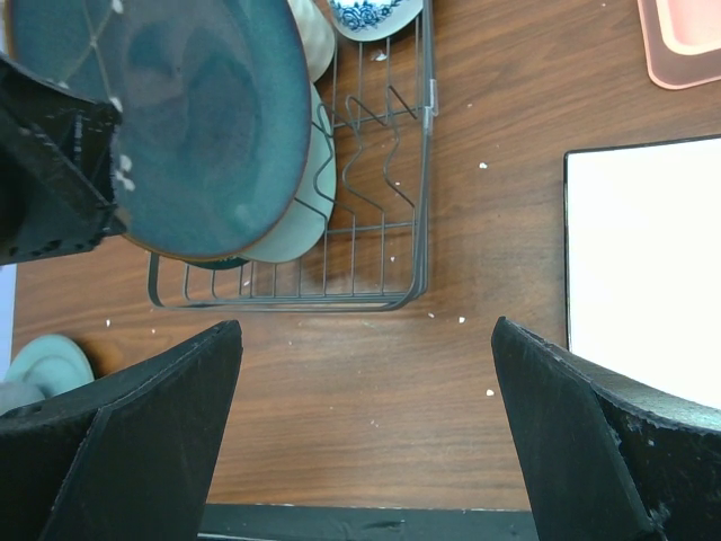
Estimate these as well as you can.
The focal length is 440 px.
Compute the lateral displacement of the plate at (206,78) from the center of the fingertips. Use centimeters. 10.7 centimeters to the left
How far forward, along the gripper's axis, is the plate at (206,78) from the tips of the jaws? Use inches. ~8.1 inches
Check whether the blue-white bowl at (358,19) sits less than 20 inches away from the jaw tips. Yes
